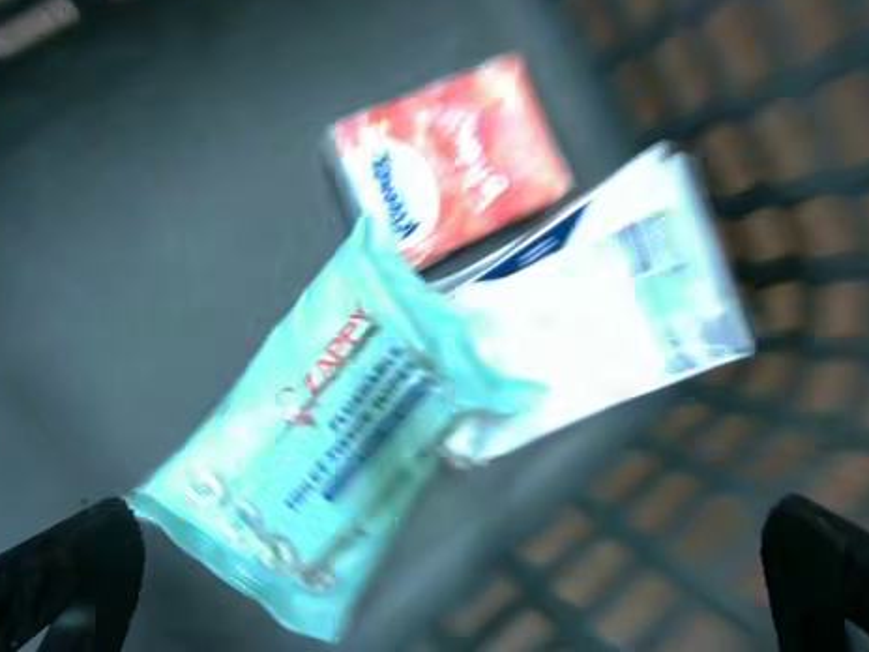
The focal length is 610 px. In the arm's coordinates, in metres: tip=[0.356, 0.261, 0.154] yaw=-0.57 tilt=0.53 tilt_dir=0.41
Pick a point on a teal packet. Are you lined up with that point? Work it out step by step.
Teal packet: at (281, 493)
Going straight down, the gripper lands at: (354, 419)
Offset right in the image ~ -0.021 m
Offset up in the image ~ -0.022 m
Image right, in the arm's axes = (cos(yaw), sin(yaw)) = (cos(-0.57), sin(-0.57)) = (0.842, -0.540)
Image up, in the arm's axes = (-sin(yaw), cos(yaw)) = (0.540, 0.842)
Move = offset right * image right + offset up * image up = -0.021 * (0.842, -0.540) + (-0.022) * (0.540, 0.842) = (-0.030, -0.007) m
Target = tip + move = (0.356, 0.261) + (-0.030, -0.007) = (0.326, 0.254) m
Length of the move = sqrt((-0.030)**2 + (-0.007)**2) = 0.031 m
Lined up (within 0.02 m)? 0.031 >= 0.02, so no
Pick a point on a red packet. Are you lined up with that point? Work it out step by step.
Red packet: at (452, 165)
Going straight down, the gripper lands at: (354, 419)
Offset right in the image ~ 0.034 m
Offset up in the image ~ 0.082 m
Image right, in the arm's axes = (cos(yaw), sin(yaw)) = (cos(-0.57), sin(-0.57)) = (0.842, -0.540)
Image up, in the arm's axes = (-sin(yaw), cos(yaw)) = (0.540, 0.842)
Move = offset right * image right + offset up * image up = 0.034 * (0.842, -0.540) + 0.082 * (0.540, 0.842) = (0.073, 0.051) m
Target = tip + move = (0.356, 0.261) + (0.073, 0.051) = (0.429, 0.312) m
Length of the move = sqrt(0.073**2 + 0.051**2) = 0.089 m
Lined up (within 0.02 m)? 0.089 >= 0.02, so no
